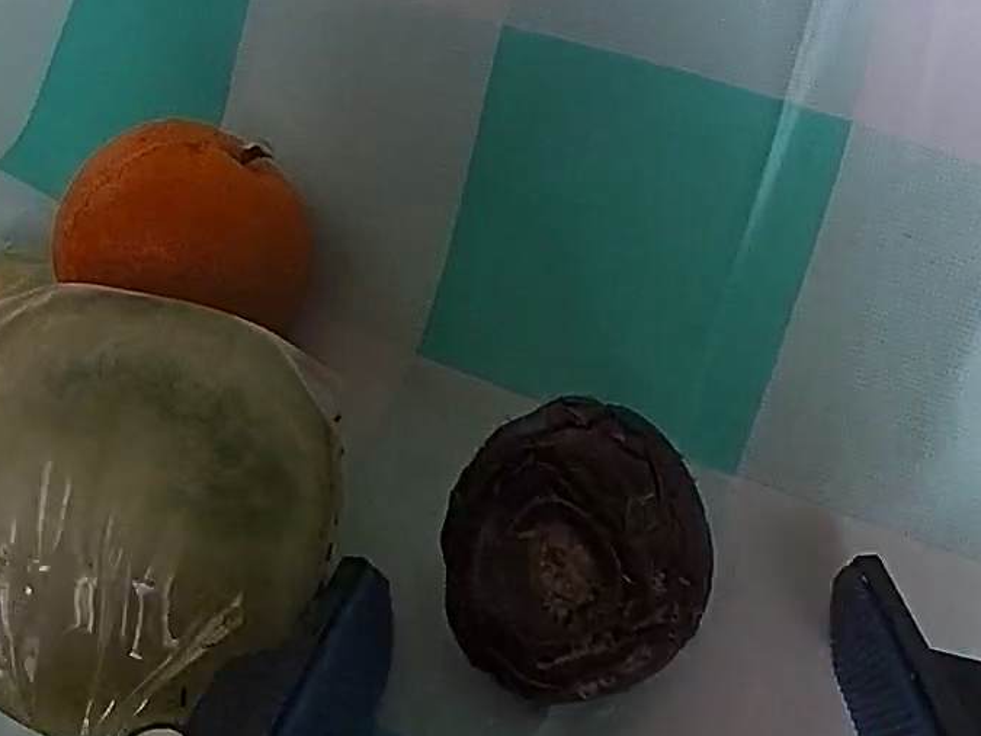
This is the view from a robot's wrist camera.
Question: If the dark brown round fruit near (573, 543) is towed to the right on screen, is it being pulled toward the orange near (176, 207)?
Options: yes | no
Answer: no

Question: If the dark brown round fruit near (573, 543) had been mistakenly moved to exactly where the orange near (176, 207) is, which way would it need to go back in the image, right or left?
Options: right | left
Answer: right

